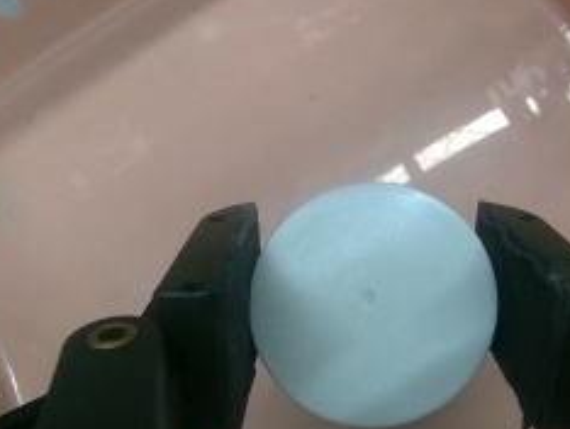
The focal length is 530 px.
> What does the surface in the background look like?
smooth, shiny and pinkish-beige
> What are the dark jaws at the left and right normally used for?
gripping and holding things
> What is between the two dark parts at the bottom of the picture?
a smooth, round, pale blue object
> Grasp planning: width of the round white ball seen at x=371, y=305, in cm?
3.9 centimetres.
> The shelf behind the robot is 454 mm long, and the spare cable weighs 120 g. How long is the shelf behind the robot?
454 mm
